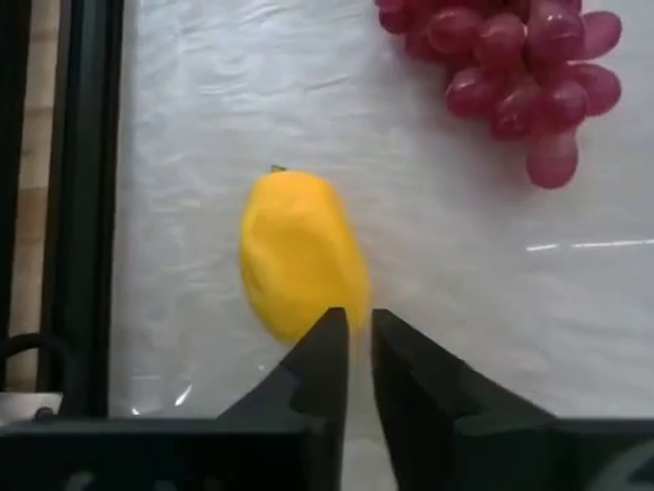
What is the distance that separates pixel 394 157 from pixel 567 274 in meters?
0.084

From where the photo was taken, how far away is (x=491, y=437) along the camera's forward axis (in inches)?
1.86

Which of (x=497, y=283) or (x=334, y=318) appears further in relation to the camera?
(x=497, y=283)

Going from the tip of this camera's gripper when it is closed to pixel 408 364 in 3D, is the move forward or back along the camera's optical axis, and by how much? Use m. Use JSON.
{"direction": "back", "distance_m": 0.035}

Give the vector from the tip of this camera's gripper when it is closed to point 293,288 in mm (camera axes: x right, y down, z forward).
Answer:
(-18, -7, 22)

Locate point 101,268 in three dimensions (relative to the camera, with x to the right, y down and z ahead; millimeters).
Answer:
(-94, 9, 182)

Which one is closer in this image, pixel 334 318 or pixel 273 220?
pixel 334 318

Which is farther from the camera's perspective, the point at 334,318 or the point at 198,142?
the point at 198,142

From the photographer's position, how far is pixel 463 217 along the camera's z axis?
18.2 centimetres

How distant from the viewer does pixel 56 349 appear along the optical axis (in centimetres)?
17.0

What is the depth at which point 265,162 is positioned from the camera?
18.8 centimetres

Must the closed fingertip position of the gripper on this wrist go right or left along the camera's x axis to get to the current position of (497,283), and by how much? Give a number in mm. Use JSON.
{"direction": "right", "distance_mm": 60}

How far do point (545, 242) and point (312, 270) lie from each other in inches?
4.11

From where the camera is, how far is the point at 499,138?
6.16 inches

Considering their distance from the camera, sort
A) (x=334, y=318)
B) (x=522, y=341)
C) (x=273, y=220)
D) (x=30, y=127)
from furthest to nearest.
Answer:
(x=30, y=127), (x=522, y=341), (x=273, y=220), (x=334, y=318)

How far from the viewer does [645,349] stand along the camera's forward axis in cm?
17.2

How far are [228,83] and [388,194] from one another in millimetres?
86

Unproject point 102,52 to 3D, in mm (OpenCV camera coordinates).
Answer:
(-101, -87, 195)

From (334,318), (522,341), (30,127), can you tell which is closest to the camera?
(334,318)

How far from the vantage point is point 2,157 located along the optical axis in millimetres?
190

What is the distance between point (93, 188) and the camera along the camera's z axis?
18.5 cm

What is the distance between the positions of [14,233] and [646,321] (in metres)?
0.267

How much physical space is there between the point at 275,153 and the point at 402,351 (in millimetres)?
128

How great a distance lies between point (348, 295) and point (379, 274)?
0.050m

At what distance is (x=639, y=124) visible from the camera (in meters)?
0.184

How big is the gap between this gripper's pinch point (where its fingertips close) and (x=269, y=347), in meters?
0.077

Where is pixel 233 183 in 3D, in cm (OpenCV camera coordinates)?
(-4.0, -2.6, 18.7)
